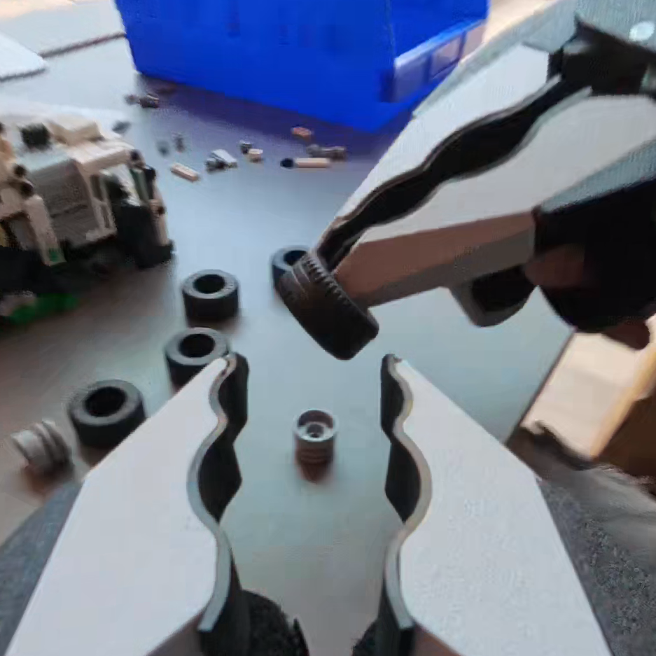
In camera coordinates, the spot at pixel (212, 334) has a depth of 10.4 inches.
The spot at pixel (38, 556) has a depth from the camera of 2.9 inches.
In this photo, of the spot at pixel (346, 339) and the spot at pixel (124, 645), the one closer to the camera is the spot at pixel (124, 645).
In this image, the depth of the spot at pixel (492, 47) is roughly 7.8 inches.
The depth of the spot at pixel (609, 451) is 37.2 inches.
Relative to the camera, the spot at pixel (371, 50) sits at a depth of 18.3 inches.
